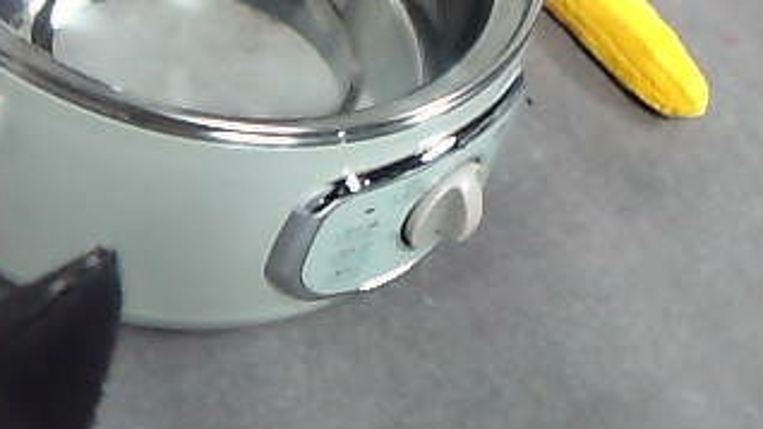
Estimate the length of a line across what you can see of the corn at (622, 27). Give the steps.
True span ≈ 4.0 cm
Endpoints: (593, 54), (648, 4)
Span in pixels = √((648 − 593)² + (54 − 4)²) = 74 px
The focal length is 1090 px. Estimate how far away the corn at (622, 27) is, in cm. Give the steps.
Depth = focal length × true span / span in pixels = 1090 × 4.0 / 74 = 58.9 cm
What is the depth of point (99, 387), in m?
0.125
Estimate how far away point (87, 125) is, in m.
0.318
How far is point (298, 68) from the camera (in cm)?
49.9
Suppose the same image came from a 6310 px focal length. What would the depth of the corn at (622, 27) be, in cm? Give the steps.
Depth = focal length × true span / span in pixels = 6310 × 4.0 / 74 = 341.1 cm
